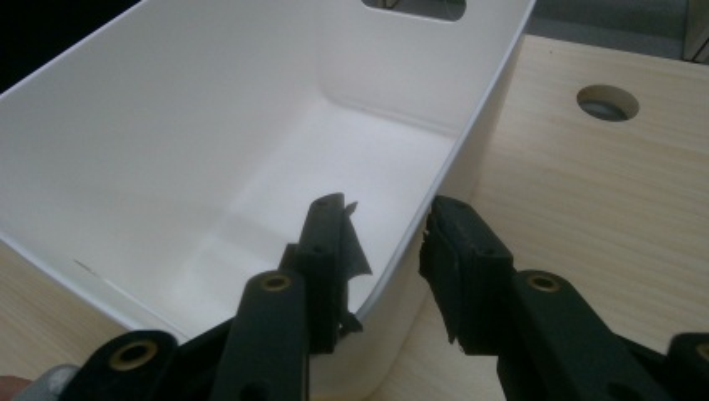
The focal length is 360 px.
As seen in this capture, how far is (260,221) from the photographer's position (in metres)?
0.28

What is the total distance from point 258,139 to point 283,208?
2.51 inches

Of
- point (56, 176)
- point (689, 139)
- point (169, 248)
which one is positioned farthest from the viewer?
point (689, 139)

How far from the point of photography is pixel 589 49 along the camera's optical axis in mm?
361

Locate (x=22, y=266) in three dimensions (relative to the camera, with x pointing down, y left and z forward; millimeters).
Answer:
(51, 255, 278)

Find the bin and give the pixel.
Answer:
[169,126]

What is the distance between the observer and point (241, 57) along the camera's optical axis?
0.875ft

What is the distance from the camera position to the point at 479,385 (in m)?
0.20

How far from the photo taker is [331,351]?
3.04 inches

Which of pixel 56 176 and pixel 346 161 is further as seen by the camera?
pixel 346 161

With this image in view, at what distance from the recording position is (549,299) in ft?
0.21

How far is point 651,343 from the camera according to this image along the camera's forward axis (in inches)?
8.11

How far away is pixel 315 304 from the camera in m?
0.07

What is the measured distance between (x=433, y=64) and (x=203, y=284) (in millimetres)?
234

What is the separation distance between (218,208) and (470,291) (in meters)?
0.24

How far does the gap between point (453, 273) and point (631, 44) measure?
1711 mm

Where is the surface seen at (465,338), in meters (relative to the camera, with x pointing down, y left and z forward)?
(0.029, -0.023, 0.076)

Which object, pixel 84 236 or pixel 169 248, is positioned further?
pixel 169 248
